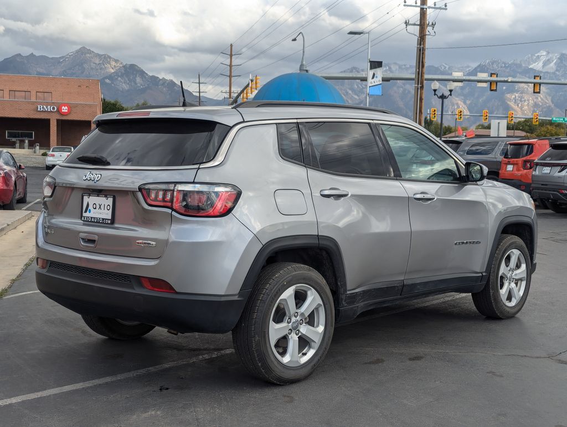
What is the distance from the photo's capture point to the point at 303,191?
426 centimetres

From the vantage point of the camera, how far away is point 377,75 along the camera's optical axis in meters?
31.3

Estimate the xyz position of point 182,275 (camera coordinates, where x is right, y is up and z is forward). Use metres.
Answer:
(-0.58, -0.36, 3.77)

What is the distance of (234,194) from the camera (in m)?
3.86

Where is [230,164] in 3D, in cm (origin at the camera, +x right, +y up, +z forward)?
(-32, 29, 393)

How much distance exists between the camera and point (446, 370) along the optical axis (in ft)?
15.0

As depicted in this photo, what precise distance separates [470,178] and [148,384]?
313cm

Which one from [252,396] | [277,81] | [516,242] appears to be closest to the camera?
[252,396]

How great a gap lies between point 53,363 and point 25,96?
222 ft

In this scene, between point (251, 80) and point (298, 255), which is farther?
point (251, 80)

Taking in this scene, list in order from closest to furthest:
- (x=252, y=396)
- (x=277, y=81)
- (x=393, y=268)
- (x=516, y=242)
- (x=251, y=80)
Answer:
1. (x=252, y=396)
2. (x=393, y=268)
3. (x=516, y=242)
4. (x=277, y=81)
5. (x=251, y=80)

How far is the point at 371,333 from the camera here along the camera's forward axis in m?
5.57

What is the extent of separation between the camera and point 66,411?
378 centimetres

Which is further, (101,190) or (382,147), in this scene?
(382,147)

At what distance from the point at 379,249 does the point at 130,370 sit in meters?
1.95

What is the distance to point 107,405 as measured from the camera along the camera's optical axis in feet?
12.7

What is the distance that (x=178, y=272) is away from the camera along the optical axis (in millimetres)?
3773

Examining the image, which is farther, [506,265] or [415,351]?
[506,265]

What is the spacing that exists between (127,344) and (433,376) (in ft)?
7.84

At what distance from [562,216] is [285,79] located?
318 inches

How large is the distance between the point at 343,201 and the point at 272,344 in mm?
1092

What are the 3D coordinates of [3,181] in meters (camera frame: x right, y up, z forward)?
(-6.19, 0.71, 14.41)

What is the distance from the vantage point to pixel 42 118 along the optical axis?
65.9m
